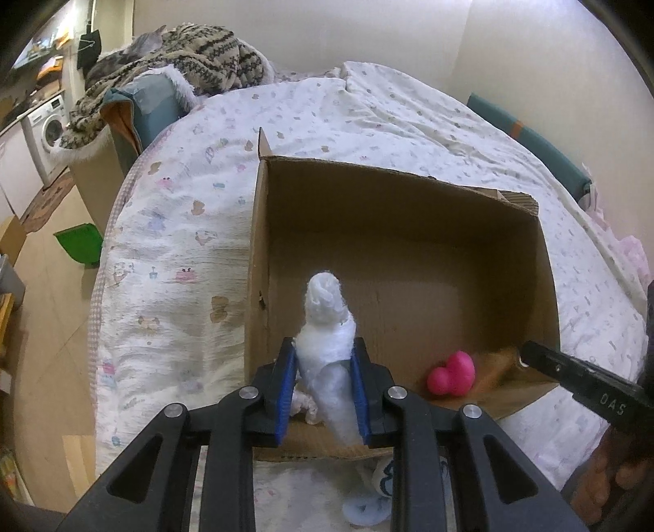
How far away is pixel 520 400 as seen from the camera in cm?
15.0

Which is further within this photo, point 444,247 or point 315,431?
point 444,247

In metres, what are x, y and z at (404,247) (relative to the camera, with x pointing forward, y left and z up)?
(0.265, -0.089, 0.034)

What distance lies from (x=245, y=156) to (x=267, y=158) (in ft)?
1.044

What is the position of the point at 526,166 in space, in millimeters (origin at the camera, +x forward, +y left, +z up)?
(686, -806, 444)

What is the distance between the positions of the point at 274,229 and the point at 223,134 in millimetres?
295

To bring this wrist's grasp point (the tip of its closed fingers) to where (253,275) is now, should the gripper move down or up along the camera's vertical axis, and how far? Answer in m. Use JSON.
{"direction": "up", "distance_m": 0.036}

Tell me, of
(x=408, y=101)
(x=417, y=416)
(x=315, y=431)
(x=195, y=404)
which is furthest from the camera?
(x=408, y=101)

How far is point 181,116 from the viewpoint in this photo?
42.8 cm

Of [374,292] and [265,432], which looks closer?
[265,432]

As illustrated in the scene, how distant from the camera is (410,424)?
0.062m

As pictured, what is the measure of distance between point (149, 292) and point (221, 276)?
8.4cm

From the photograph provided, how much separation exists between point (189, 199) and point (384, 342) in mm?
308

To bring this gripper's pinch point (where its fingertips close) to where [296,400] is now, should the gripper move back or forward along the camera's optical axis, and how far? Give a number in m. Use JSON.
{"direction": "forward", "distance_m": 0.039}

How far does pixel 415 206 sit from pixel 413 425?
18.5 cm

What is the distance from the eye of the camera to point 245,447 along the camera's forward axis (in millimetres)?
56

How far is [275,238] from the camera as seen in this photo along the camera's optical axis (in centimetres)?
24.4

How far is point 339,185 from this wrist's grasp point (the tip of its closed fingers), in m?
0.114

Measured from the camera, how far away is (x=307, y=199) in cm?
19.3

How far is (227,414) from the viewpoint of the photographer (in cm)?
6.6

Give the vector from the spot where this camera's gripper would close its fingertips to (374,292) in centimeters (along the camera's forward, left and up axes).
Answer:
(11.5, -5.0, 2.1)

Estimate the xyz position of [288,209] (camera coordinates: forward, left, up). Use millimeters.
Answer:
(208, 30, 58)

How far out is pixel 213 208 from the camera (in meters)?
0.315

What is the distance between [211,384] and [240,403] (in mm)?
159

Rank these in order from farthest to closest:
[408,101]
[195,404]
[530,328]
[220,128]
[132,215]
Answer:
[408,101]
[220,128]
[132,215]
[530,328]
[195,404]

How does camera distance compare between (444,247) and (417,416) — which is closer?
(417,416)

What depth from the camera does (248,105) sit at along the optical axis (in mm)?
543
